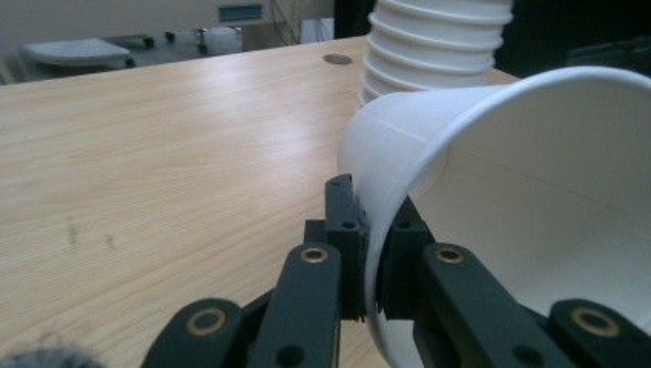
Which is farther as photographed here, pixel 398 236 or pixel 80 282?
pixel 80 282

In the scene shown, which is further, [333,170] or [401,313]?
[333,170]

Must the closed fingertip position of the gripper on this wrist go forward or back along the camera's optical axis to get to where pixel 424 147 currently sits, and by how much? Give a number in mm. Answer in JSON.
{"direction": "back", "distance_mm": 40}

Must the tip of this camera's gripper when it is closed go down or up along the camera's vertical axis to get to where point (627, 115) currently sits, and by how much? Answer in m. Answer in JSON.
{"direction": "up", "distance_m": 0.026}

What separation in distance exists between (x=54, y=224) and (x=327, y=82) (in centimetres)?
35.7

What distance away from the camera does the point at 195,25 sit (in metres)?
1.45

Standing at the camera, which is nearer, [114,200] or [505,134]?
[505,134]

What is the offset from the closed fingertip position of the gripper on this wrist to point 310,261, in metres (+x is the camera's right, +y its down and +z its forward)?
(-0.013, 0.009, -0.042)

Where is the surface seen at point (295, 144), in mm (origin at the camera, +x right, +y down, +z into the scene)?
(-32, -41, 347)

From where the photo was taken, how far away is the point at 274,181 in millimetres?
299

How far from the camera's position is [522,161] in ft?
0.49

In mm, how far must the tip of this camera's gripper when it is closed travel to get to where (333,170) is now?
207

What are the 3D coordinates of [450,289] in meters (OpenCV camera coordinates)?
(0.023, 0.020, 0.062)

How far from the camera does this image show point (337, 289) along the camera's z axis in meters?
0.06

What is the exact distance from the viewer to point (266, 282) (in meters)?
0.22

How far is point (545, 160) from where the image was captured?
13.4 centimetres

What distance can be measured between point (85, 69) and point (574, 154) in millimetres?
2184

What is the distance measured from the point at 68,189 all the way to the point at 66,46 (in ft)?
6.22

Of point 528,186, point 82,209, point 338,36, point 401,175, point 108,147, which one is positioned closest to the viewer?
point 401,175

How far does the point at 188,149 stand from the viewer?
1.060ft

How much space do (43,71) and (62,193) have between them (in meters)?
1.93

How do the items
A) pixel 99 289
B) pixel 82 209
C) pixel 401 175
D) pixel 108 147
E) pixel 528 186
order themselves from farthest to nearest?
pixel 108 147
pixel 82 209
pixel 99 289
pixel 528 186
pixel 401 175

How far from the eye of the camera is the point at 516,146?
0.490ft

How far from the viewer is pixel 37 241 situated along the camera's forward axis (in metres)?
0.23

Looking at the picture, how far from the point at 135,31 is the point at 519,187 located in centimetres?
158.8

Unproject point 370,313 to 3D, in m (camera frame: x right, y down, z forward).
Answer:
(0.011, 0.032, 0.083)

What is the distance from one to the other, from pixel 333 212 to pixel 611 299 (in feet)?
0.33
